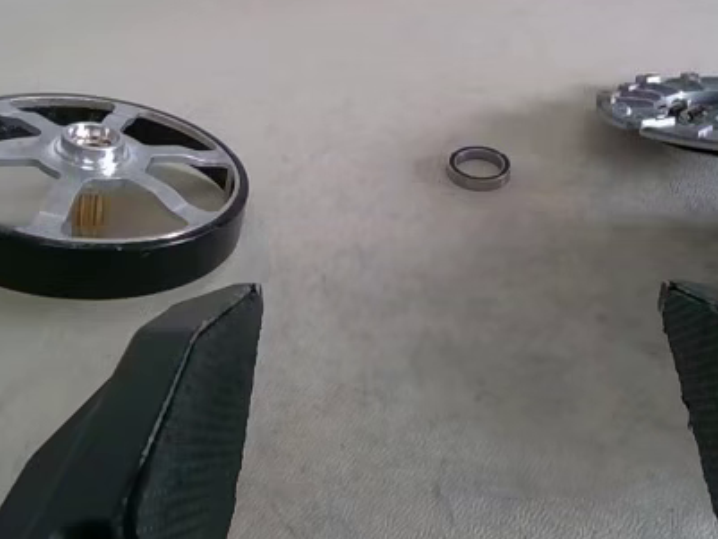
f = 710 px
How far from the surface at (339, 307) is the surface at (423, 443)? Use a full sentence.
The segment joining the surface at (423, 443) and the surface at (339, 307) has a length of 4.5 centimeters.

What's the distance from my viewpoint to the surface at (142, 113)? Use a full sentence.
The surface at (142, 113) appears at a camera distance of 22.5 centimeters.

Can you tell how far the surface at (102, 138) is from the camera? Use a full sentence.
The camera is separated from the surface at (102, 138) by 19.5 centimeters.

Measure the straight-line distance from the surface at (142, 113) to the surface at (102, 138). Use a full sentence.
distance from the surface at (142, 113) to the surface at (102, 138) is roughly 3.3 centimeters

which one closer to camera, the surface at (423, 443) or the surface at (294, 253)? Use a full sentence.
Out of the surface at (423, 443) and the surface at (294, 253), closest to the camera is the surface at (423, 443).

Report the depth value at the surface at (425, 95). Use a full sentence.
The distance from the camera to the surface at (425, 95) comes out to 26.2 centimeters.

